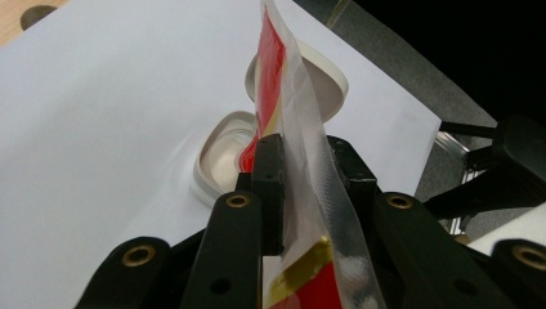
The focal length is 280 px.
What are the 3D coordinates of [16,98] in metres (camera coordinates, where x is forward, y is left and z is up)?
(0.278, 0.258, 0.056)

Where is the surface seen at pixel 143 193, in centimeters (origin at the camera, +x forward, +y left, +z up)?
(29.3, 13.6, -4.1)

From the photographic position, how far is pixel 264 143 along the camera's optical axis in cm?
10.7

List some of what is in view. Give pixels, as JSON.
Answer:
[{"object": "open container", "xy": [223, 151]}]

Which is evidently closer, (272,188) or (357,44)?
(272,188)

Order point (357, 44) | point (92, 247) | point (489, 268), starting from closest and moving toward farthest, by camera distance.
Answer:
point (489, 268)
point (92, 247)
point (357, 44)

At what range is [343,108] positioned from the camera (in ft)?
1.34

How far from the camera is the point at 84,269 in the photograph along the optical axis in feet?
0.85

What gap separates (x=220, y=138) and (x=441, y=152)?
1.55 m

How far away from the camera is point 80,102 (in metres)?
0.30

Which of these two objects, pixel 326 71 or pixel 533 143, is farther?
pixel 533 143

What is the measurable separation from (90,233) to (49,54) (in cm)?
19.8

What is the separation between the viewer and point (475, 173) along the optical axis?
1.49 m

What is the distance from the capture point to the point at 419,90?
1444 mm

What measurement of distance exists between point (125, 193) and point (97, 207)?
0.092 ft

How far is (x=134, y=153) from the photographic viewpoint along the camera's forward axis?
0.986 ft

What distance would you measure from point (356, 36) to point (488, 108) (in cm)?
73.2

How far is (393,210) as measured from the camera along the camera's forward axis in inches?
2.81
